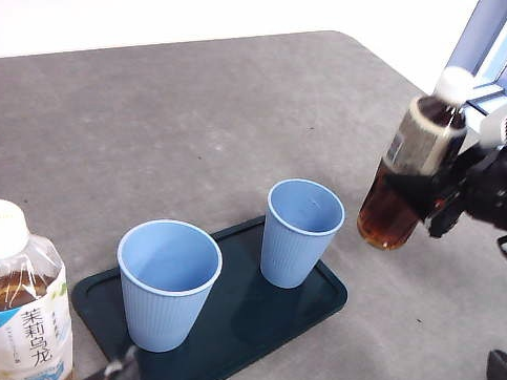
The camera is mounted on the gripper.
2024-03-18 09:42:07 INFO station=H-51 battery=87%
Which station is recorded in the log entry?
The recorded station is H-51.
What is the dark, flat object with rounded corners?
It is a tray.
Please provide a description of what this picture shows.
The picture shows a grey table on which two light blue cups stand on a dark tray, with a bottle of dark liquid at the left and a black robotic gripper holding another tilted bottle at the right.
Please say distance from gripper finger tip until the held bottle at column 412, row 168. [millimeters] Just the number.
429
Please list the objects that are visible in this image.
The visible objects are two blue cups, a dark tray, two bottles of dark liquid, a black robotic gripper and a grey table.
